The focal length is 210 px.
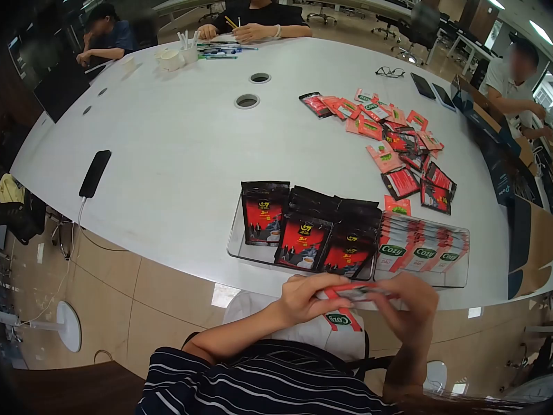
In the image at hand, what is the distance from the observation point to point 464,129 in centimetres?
49.3

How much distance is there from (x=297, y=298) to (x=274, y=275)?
0.115 metres

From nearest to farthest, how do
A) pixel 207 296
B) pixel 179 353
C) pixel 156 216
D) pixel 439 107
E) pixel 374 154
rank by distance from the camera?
pixel 179 353 → pixel 156 216 → pixel 374 154 → pixel 439 107 → pixel 207 296

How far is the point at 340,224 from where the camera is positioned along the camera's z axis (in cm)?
27.5

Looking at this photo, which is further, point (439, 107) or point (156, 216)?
point (439, 107)

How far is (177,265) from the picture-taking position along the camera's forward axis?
339 millimetres

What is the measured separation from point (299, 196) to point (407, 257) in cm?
21.4

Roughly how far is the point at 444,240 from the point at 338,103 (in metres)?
0.400

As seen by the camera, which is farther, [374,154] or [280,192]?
[374,154]

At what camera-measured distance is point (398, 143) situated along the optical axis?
1.400 feet

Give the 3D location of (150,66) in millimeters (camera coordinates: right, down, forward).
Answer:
(-552, -603, 640)

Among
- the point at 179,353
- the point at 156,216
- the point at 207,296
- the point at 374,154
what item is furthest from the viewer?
the point at 207,296

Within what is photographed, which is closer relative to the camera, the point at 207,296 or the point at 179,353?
the point at 179,353

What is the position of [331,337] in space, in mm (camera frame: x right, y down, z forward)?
(132, 320, 436)

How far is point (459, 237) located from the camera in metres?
0.269

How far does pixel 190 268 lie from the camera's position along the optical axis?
1.109 feet

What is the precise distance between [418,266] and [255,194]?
1.016ft

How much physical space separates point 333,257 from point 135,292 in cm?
124.1

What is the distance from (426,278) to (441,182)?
0.783 feet

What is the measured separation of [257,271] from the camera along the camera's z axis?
334 millimetres

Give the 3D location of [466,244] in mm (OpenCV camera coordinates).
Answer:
(341, 69, 263)

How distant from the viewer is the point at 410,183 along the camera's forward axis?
15.36 inches

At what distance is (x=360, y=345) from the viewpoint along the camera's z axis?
42.7cm
